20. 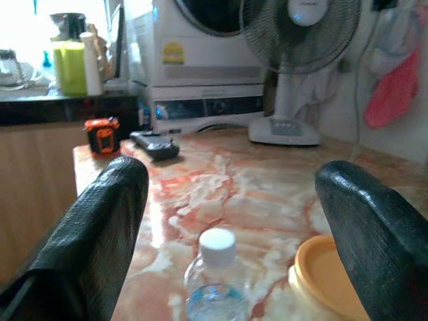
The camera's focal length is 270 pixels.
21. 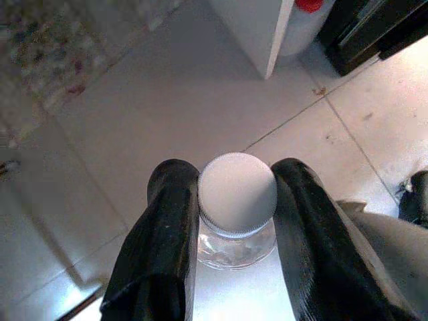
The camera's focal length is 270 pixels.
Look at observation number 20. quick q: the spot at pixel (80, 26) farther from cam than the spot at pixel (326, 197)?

yes

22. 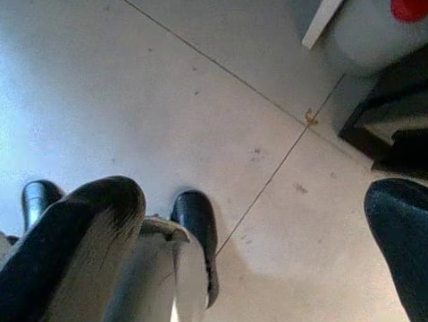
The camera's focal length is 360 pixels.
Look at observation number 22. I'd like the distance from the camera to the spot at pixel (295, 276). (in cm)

63.2

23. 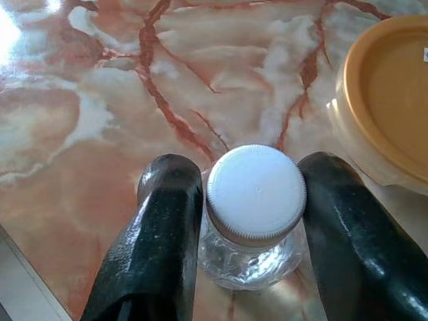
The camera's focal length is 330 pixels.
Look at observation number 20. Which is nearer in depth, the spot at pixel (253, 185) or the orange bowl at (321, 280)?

orange bowl at (321, 280)

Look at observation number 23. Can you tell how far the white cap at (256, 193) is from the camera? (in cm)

9.2

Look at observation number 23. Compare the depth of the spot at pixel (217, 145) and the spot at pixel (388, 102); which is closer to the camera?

spot at pixel (388, 102)

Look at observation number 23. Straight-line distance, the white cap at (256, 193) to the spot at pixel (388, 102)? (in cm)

16.0

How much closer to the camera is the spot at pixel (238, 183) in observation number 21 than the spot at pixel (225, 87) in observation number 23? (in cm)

17.6

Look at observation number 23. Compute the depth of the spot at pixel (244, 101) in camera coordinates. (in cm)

26.2

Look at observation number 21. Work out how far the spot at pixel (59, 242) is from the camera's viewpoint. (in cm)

77.3

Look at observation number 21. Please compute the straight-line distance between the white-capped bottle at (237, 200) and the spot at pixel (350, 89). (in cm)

62.9

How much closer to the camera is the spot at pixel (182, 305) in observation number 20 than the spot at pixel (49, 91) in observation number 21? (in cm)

41.9

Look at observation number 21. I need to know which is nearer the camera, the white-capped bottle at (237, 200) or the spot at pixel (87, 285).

white-capped bottle at (237, 200)

